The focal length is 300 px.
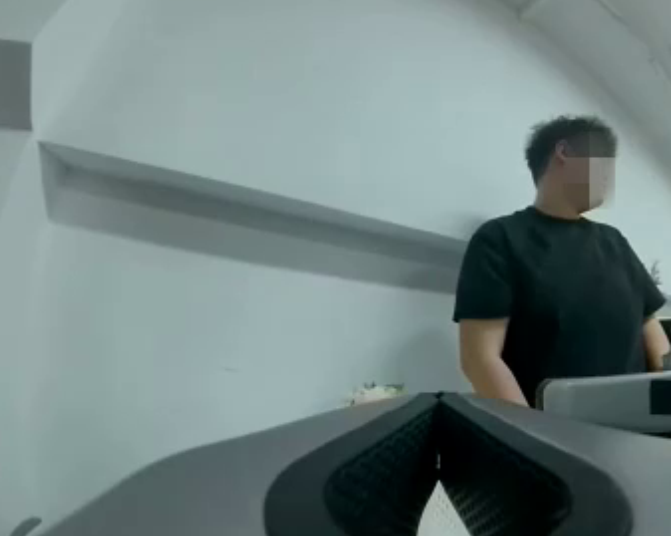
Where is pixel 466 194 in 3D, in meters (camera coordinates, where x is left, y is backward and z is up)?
(-0.433, -0.925, 0.251)

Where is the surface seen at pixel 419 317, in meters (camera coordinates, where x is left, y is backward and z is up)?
(-0.275, -0.992, -0.173)

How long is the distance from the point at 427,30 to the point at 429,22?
0.07m

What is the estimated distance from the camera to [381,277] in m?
0.98

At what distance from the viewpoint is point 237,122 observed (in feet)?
2.56

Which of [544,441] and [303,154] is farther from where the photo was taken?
[303,154]

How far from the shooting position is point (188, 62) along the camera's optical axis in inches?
30.24

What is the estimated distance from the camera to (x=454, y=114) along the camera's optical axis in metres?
0.98

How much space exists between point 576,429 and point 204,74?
1023 millimetres

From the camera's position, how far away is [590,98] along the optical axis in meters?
1.37

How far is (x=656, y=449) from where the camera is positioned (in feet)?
0.13

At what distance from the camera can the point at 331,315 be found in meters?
0.93

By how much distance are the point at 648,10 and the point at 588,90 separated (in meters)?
0.77

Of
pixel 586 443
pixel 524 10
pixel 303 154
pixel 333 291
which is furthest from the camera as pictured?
pixel 524 10

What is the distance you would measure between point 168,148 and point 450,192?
82.2cm

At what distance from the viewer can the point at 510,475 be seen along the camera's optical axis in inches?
2.55

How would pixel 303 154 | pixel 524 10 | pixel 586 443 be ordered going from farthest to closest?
pixel 524 10, pixel 303 154, pixel 586 443

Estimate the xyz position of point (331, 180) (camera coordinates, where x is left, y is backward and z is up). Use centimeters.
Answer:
(1.7, -82.0, 23.7)

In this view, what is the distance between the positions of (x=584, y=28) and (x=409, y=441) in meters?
2.54

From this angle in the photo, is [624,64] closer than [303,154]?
No

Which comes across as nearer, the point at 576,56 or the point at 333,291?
the point at 333,291

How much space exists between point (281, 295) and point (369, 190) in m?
0.39

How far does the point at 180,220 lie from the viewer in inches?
34.51
